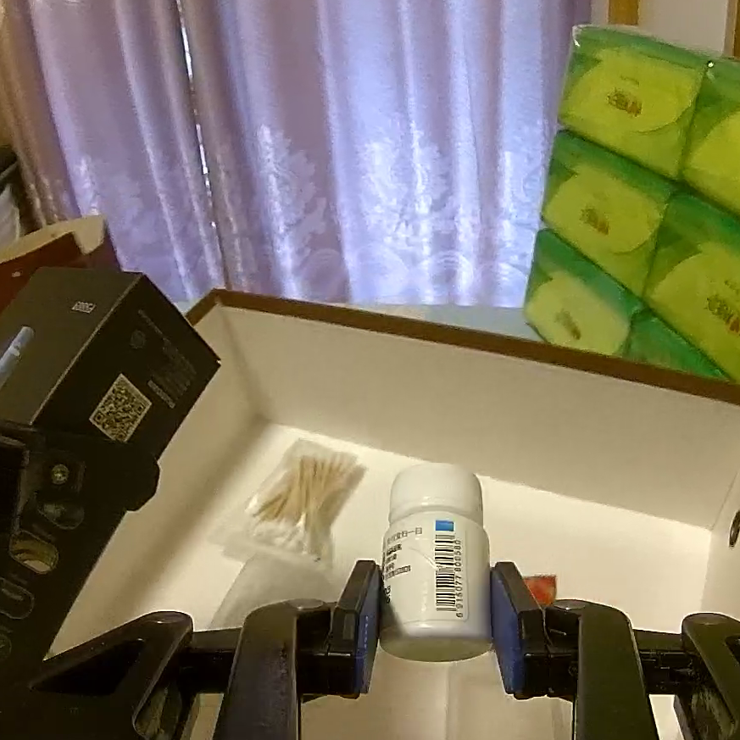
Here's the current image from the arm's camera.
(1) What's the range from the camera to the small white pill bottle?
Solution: about 13.2 cm
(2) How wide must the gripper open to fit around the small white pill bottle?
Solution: about 2.2 cm
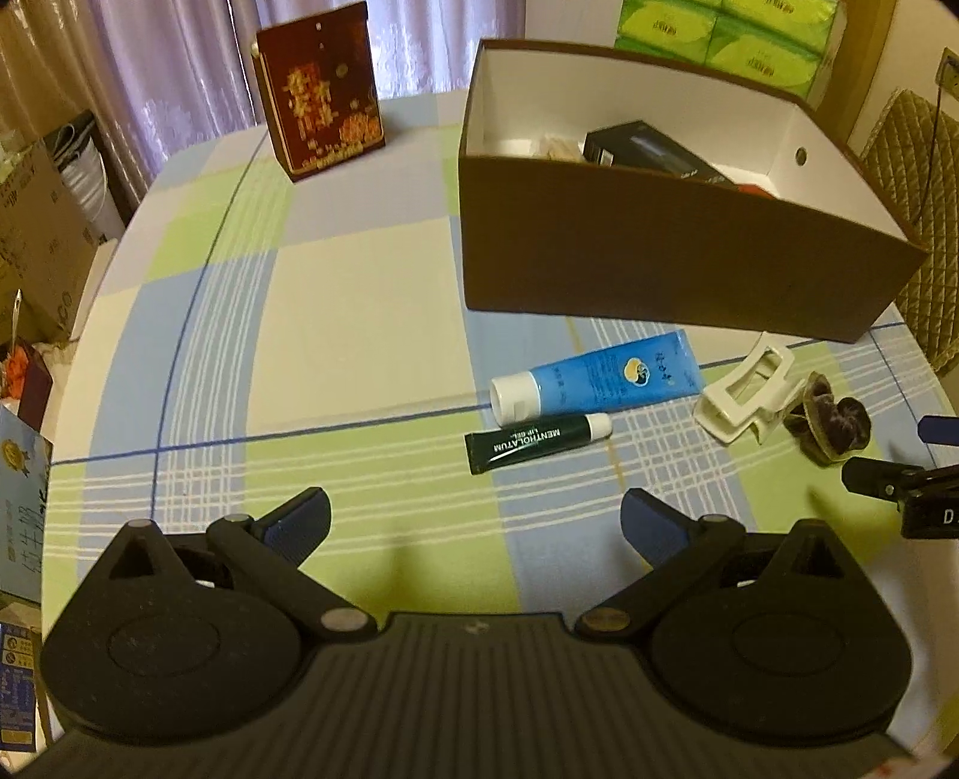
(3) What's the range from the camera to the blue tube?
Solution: about 26.8 cm
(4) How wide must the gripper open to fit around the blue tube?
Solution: about 3.6 cm
